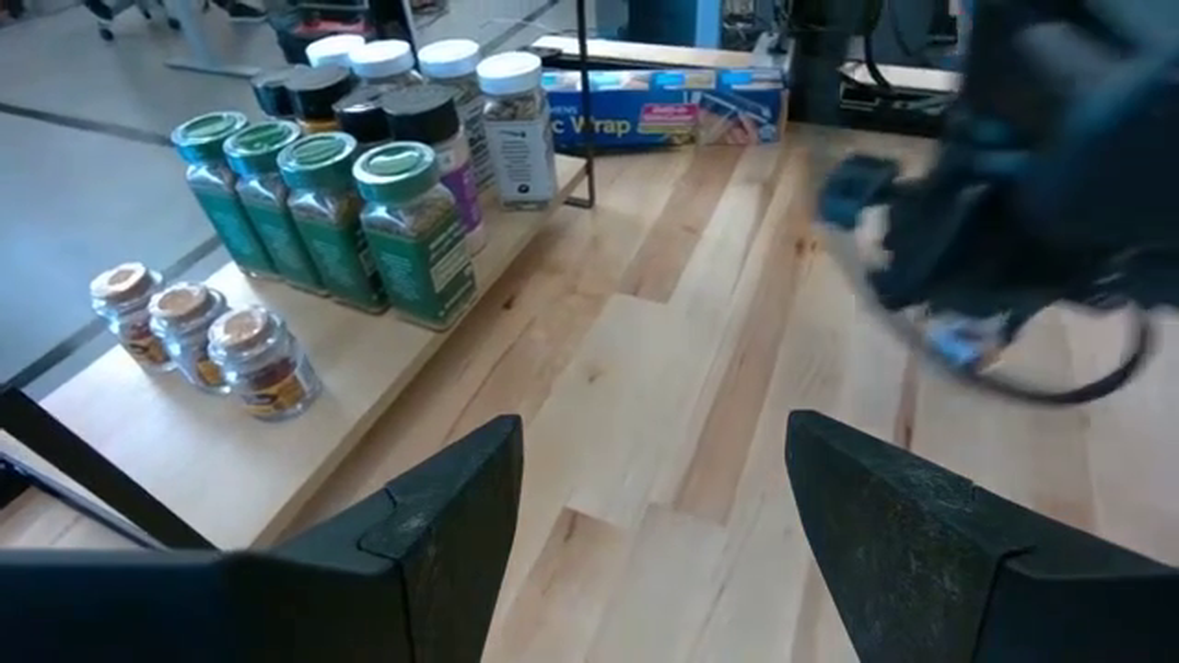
Q1. In terms of width, is the green-lidded jar near 411,223 smaller than 100 mm? Reply YES or NO.
A1. YES

Q2. What should the robot do to move the green-labelled jar near 255,146 to where the green-lidded jar near 411,223 is? Give the distances along the camera's left/right, up/down and forward/back. Answer in millimetres.
A2. right by 97 / down by 49 / back by 19

